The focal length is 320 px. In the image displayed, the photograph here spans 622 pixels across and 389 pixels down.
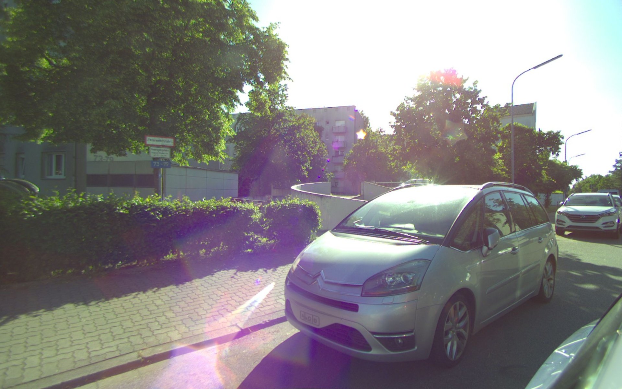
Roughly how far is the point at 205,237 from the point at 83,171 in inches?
471

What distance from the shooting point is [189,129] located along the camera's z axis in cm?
894

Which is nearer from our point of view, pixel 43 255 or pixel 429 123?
pixel 43 255

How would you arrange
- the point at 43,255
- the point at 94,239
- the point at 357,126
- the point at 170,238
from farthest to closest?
the point at 357,126 → the point at 170,238 → the point at 94,239 → the point at 43,255

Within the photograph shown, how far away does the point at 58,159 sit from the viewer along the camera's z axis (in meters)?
16.9

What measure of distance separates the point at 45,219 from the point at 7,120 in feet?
24.7

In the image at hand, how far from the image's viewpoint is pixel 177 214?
6037 mm

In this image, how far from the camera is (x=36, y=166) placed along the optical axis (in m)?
16.0

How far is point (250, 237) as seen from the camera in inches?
327

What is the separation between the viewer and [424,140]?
15459mm

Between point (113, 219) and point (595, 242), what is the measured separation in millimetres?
13111

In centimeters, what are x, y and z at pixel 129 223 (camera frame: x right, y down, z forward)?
(-304, 54, 551)

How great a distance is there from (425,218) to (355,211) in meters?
1.07

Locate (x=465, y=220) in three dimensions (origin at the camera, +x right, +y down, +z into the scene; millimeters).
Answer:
(1540, 278, 3116)

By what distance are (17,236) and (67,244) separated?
605mm

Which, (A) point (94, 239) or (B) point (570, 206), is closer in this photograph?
(A) point (94, 239)

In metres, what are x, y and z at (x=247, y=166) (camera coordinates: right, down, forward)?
(-5.20, -2.00, 28.02)

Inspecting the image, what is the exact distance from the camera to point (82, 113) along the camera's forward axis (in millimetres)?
7342

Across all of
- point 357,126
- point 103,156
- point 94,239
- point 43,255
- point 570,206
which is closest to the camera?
point 43,255

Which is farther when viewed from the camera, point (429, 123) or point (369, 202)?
point (429, 123)

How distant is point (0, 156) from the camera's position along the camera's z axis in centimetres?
1712

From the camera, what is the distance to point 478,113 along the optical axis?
50.7ft

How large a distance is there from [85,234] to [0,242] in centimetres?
99
